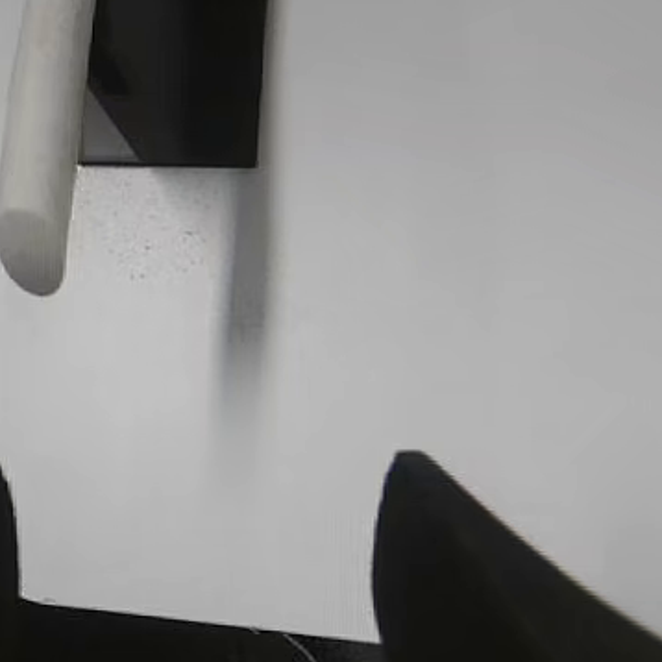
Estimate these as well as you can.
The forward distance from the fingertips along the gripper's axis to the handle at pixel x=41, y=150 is 13.9 cm.
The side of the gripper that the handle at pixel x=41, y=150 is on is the left.
